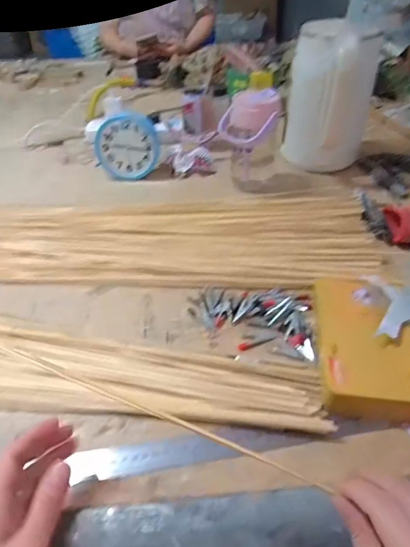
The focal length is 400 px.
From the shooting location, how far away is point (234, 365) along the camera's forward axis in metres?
0.444

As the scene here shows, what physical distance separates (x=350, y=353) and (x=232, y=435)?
0.469 ft

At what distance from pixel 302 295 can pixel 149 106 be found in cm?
85.5

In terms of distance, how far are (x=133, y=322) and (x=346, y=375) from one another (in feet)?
0.852

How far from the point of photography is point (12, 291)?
1.810 ft

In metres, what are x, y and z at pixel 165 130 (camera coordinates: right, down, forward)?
(-0.082, -0.299, 0.835)

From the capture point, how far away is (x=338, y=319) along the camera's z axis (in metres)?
0.442

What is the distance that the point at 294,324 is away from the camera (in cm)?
47.5

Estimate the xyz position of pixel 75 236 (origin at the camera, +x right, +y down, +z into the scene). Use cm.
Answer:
(-19.6, -5.6, 60.8)

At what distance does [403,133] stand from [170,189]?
0.538 meters

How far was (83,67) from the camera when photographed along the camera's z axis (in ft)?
4.284

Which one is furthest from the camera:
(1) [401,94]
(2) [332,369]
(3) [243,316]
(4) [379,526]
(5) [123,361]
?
(1) [401,94]

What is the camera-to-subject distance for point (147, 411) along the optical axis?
0.406m

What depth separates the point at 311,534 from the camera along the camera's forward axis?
1.072ft

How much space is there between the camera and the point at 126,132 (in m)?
0.740

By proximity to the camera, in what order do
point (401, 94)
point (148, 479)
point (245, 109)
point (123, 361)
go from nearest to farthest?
point (148, 479)
point (123, 361)
point (245, 109)
point (401, 94)

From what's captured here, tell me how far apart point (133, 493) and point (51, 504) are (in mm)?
100

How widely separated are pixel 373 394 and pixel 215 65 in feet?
3.563

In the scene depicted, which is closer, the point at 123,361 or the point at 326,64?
the point at 123,361

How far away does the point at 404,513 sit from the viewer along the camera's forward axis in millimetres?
244

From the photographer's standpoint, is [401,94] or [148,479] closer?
[148,479]

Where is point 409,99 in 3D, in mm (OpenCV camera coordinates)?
(491, -419, 963)

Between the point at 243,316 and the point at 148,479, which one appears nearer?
the point at 148,479
